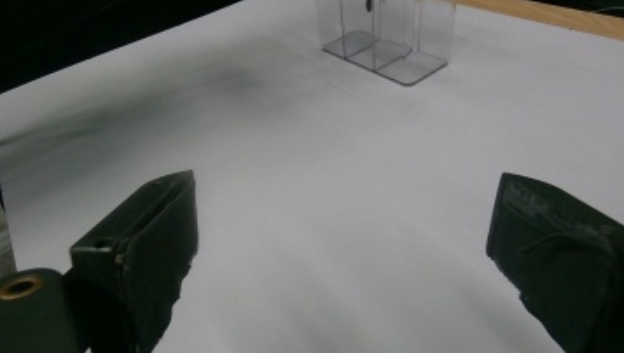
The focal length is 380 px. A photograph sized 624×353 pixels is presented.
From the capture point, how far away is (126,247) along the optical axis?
0.213 ft

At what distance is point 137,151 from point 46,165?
8.5 cm

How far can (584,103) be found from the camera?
0.952 ft

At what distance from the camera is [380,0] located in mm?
308

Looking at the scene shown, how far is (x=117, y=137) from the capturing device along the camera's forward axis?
13.52 inches

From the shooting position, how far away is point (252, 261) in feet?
0.741

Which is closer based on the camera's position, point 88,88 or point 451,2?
point 451,2

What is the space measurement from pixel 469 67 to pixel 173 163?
0.900 ft

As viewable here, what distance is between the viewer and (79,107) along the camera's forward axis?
1.289 ft

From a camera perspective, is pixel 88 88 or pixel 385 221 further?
pixel 88 88

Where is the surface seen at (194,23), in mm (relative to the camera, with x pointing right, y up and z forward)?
(-162, 212, 521)

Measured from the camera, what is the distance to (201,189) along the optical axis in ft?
0.909

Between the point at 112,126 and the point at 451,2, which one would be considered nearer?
the point at 451,2

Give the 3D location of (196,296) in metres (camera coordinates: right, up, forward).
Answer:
(-0.066, -0.068, 0.214)

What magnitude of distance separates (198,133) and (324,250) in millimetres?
169

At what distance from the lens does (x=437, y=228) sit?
0.226 meters

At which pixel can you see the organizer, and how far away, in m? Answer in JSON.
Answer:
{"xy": [390, 20], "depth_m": 0.310}

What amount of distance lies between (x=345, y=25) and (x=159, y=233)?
0.329 metres
